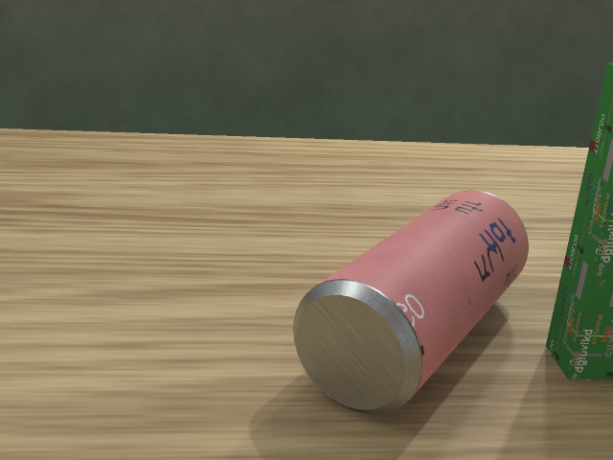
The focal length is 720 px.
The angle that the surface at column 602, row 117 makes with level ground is 90°.
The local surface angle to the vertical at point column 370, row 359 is 0°.
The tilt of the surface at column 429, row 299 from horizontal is 46°.
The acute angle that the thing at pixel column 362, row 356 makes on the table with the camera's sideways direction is 57°.
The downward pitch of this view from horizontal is 23°.
